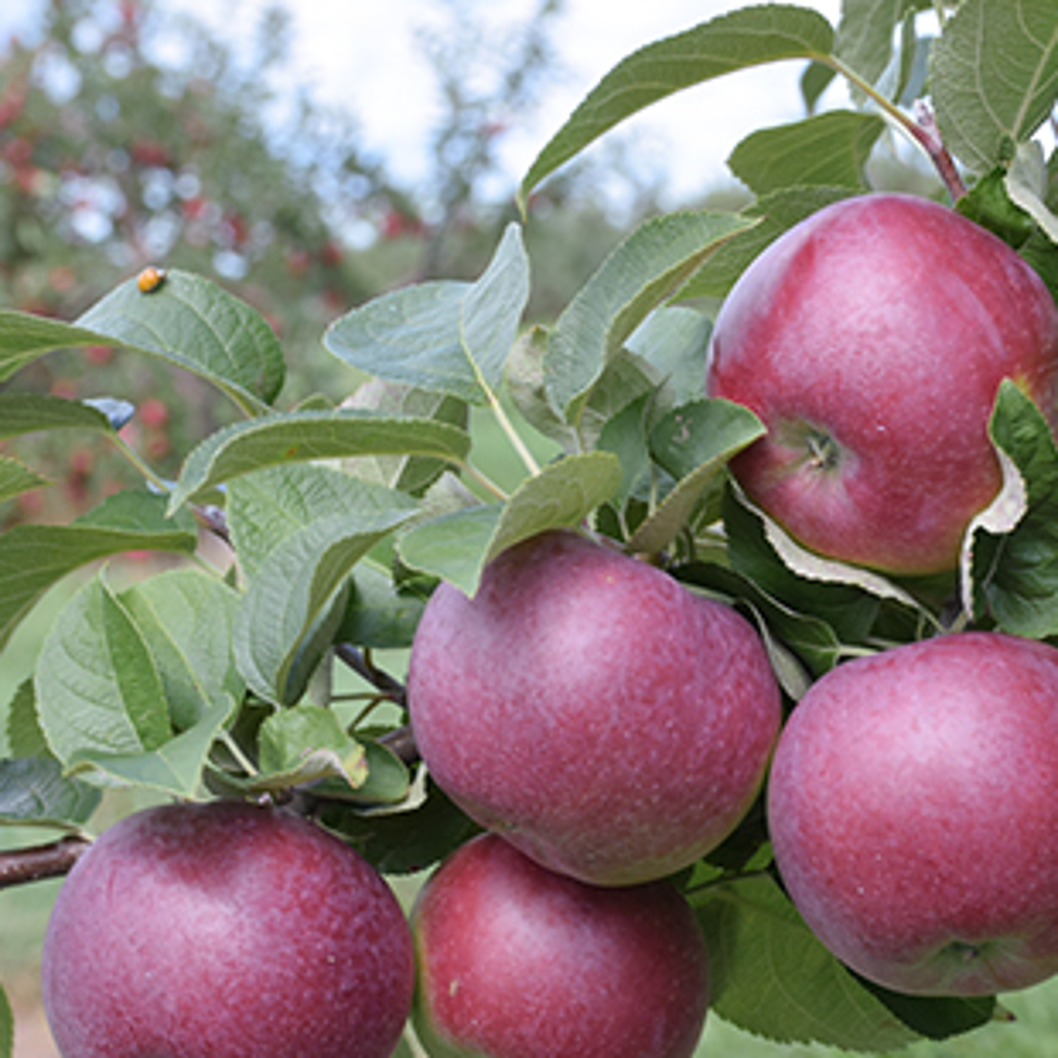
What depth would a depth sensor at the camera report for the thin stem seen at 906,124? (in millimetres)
It's about 524 mm away.
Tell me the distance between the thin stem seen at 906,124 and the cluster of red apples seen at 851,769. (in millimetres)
Somewhere around 153 mm.
